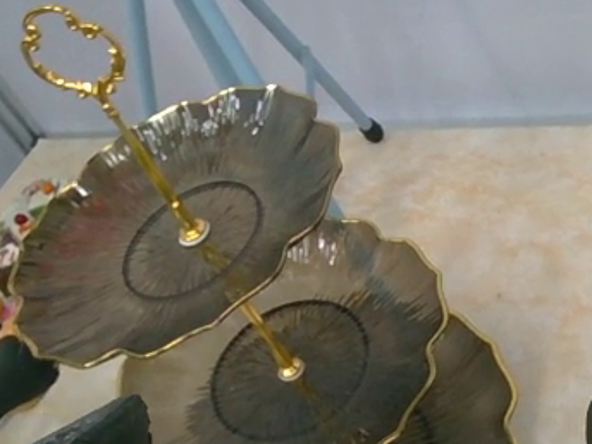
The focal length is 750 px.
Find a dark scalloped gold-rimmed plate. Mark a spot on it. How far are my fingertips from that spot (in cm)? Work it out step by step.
Where the fingertips would meet: pixel (367, 409), depth ≈ 14.9 cm
Dark scalloped gold-rimmed plate: pixel (121, 291), depth ≈ 34.6 cm
Ahead = object depth − fingertip depth = 34.6 − 14.9 = 19.7 cm
Right of the fingertips ≈ -12.0 cm
Down from the fingertips ≈ -2.7 cm
Distance = √(ahead² + right² + down²) = √(19.7² + (-12.0)² + (-2.7)²) = 23.2 cm
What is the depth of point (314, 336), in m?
0.457
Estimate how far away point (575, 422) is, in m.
0.505
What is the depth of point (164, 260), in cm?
35.8
